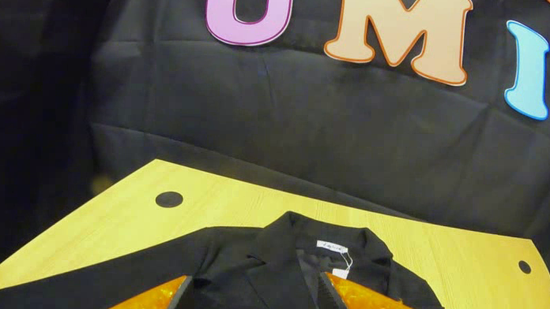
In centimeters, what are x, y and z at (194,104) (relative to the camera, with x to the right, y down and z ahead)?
(-24.4, -18.4, 77.7)

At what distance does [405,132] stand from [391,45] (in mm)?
247

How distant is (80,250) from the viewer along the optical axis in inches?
11.25

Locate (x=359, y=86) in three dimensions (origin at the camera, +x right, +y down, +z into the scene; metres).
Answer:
(0.212, -0.198, 0.611)

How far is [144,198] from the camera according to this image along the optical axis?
0.467 m

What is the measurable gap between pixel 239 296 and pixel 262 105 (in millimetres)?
563

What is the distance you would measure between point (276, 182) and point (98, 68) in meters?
0.883

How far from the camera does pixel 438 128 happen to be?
1.856 feet

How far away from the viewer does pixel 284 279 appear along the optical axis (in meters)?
0.319

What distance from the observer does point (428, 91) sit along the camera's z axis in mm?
550

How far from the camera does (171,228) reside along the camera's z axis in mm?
396

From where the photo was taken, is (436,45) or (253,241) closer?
(253,241)

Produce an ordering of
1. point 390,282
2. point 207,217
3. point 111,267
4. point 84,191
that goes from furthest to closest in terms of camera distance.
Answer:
point 84,191
point 207,217
point 390,282
point 111,267

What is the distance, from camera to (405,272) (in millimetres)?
346

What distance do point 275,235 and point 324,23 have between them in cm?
57.2

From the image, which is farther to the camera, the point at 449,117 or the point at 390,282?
the point at 449,117

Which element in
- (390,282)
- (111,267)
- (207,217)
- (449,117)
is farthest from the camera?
(449,117)

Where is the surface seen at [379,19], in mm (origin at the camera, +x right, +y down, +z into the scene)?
(258, -383, 522)

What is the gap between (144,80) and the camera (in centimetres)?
81.5

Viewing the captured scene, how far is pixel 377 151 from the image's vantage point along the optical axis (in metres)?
0.643

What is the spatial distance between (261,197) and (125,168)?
2.403 feet

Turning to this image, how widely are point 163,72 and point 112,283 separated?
0.755 metres

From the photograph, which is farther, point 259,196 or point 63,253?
point 259,196
